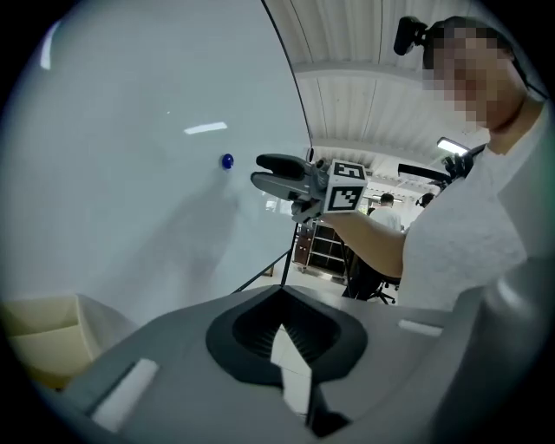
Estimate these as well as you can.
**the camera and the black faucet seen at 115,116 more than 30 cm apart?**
no black faucet visible

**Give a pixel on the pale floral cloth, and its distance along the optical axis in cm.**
not in the image

